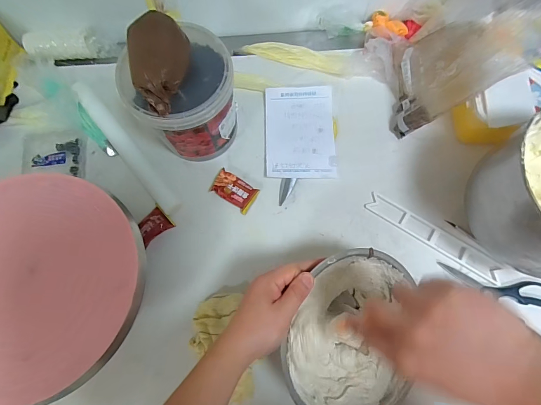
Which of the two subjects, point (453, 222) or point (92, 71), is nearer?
point (453, 222)

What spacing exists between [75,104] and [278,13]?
45.4 centimetres

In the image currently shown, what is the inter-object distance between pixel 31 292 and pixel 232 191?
317mm

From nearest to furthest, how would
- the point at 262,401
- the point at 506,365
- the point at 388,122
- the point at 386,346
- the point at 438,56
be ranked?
1. the point at 506,365
2. the point at 386,346
3. the point at 262,401
4. the point at 438,56
5. the point at 388,122

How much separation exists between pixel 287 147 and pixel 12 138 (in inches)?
22.18

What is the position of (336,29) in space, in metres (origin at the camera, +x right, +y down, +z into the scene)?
(0.138, -0.364, 0.662)

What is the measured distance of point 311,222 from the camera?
1.867 ft

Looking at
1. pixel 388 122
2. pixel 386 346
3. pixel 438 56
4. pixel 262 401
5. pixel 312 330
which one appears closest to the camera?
pixel 386 346

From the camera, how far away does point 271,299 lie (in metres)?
0.36

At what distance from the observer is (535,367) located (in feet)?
0.68

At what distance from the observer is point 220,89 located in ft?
1.49

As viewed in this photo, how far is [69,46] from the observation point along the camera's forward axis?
647 mm

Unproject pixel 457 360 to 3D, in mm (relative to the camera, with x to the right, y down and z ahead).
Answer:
(134, 114, 226)

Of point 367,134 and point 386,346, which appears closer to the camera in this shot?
point 386,346

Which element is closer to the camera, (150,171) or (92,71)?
(150,171)

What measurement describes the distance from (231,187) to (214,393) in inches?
13.01

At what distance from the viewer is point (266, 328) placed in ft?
1.16

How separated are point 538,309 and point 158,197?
66.1 cm

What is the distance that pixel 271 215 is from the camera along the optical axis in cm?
57.3

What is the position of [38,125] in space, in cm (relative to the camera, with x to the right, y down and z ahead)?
(-48.4, -16.1, 65.8)

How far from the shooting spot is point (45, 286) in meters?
0.40

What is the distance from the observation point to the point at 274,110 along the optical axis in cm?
61.5

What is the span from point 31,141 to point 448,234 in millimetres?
785
